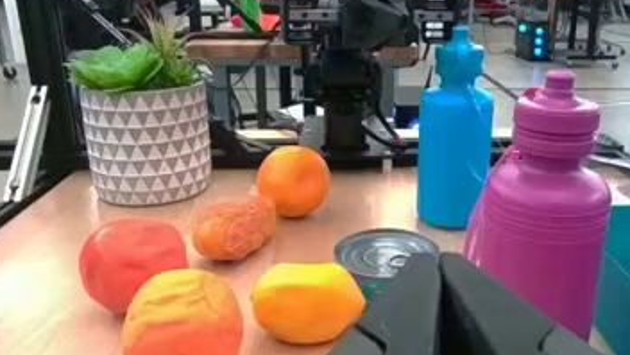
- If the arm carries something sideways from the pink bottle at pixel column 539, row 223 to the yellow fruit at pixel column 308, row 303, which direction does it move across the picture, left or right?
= left
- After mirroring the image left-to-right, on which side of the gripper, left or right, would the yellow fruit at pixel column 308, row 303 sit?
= right
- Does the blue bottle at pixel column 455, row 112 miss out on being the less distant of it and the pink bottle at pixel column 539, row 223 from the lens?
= yes
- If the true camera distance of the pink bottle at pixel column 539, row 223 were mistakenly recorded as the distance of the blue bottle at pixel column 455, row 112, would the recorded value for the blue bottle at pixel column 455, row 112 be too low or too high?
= too low
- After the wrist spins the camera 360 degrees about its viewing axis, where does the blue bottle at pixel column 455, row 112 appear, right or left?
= right
